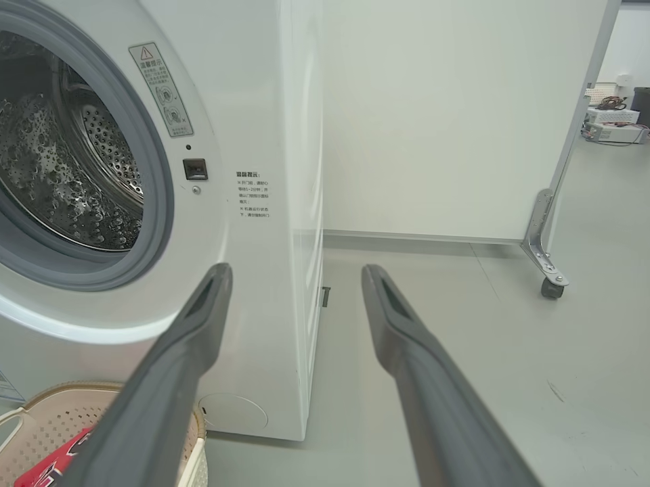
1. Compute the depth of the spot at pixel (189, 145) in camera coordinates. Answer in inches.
11.4
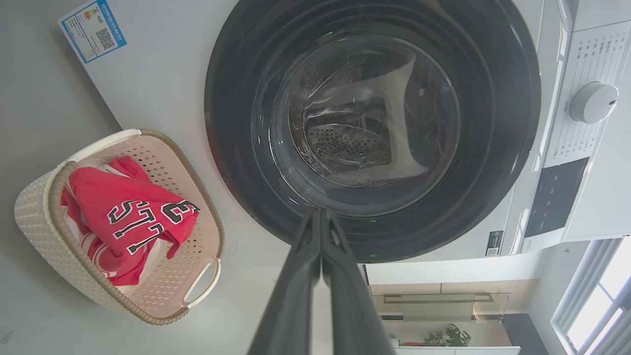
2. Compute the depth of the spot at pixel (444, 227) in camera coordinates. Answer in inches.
15.5
